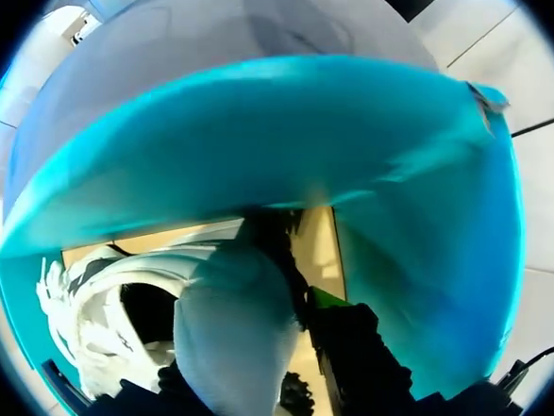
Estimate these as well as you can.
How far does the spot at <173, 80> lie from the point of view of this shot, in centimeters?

approx. 16.5 cm

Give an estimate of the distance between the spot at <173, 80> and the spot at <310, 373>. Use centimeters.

approx. 33.3 cm

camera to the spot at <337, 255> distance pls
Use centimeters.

approx. 14.8 cm

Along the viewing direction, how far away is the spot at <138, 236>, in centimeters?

approx. 14.8 cm

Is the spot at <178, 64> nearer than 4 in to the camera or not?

nope

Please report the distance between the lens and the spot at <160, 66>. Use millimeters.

approx. 168 mm

